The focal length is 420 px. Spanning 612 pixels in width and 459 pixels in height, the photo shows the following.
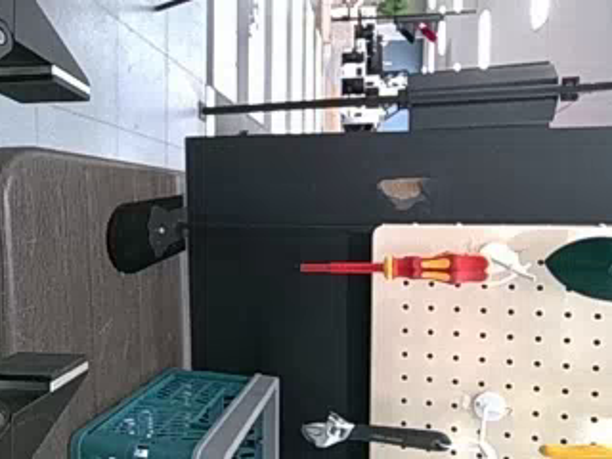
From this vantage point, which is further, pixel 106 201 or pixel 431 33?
pixel 431 33

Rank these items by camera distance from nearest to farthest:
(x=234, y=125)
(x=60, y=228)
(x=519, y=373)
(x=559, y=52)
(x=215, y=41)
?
1. (x=60, y=228)
2. (x=519, y=373)
3. (x=215, y=41)
4. (x=234, y=125)
5. (x=559, y=52)

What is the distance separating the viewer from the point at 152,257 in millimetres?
490

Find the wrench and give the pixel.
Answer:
[379,435]

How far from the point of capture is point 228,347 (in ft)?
1.919

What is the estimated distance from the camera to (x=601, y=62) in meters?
3.870

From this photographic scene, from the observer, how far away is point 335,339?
1.835 ft

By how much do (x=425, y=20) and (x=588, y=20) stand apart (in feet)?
4.806

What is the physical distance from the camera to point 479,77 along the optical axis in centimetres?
171.7

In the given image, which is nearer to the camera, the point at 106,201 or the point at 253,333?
the point at 106,201

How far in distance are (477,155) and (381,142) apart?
116mm

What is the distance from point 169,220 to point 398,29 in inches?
169.37

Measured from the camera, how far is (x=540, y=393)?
1.602 feet

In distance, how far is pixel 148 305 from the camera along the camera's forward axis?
493mm

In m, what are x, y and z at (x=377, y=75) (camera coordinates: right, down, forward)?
(0.698, -1.517, 4.113)

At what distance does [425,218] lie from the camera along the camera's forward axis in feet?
1.748

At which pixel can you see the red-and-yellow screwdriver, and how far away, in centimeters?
(417, 268), 44.9 centimeters

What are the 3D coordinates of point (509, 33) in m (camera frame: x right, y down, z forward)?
(1.909, -1.850, 3.997)

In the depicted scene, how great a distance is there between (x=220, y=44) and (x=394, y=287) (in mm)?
1914
